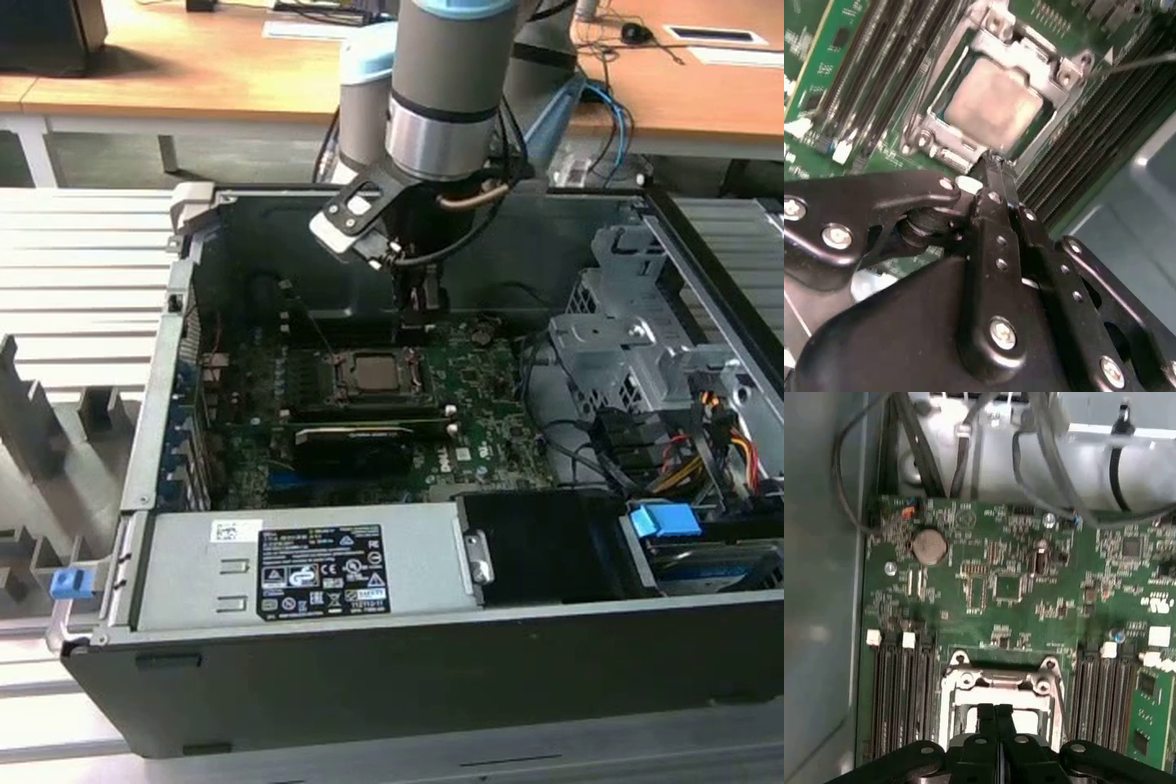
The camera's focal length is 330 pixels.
<question>how far away is the spot at <1142, 218> from the camera in this shot
Report lengths in inches.</question>
<answer>6.9 inches</answer>
<question>How far does the spot at <1142, 218> sit from the silvery square cpu near <991, 101>? Report lengths in inches.</question>
<answer>4.0 inches</answer>
<question>Estimate the distance from the camera to the silvery square cpu near <991, 101>. Report lengths in inches.</question>
<answer>6.8 inches</answer>
<question>How far is the spot at <963, 329> located from the spot at <808, 63>? Report lengths in inches.</question>
<answer>5.0 inches</answer>
<question>Who's farther from the camera here, the thin dark-metal cpu cover near <1023, 48> or the spot at <1107, 191>?</question>
<answer>the spot at <1107, 191></answer>
<question>Is the camera more than 1 inch away from the spot at <963, 329>?</question>
<answer>yes</answer>
<question>Work out how far the spot at <875, 233> is from the camera's viewpoint. Report lengths in inches.</question>
<answer>3.6 inches</answer>
